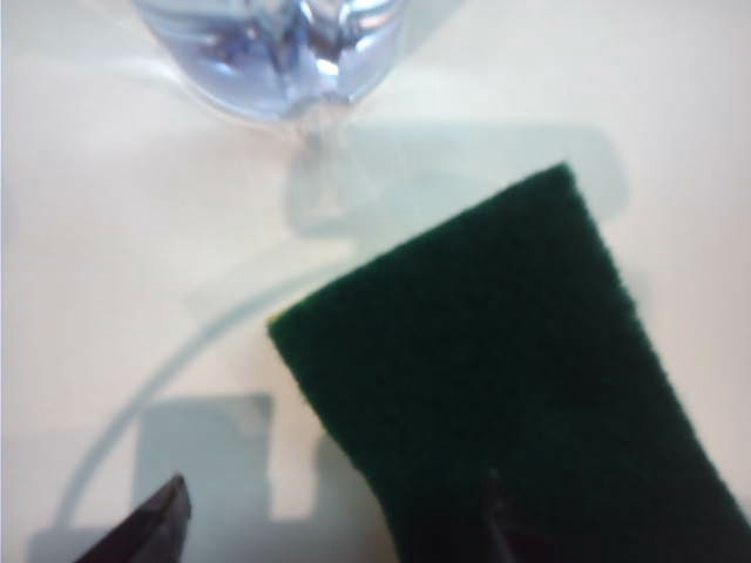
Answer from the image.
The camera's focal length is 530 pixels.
- tcp to the sponge along the approach axis, how far
Reply in plain English.
- Approximately 2.1 cm.
- What planar nudge makes the fingers point straight at the sponge? Reply in plain English.
- It needs 2.9 cm right and 1.7 cm up.
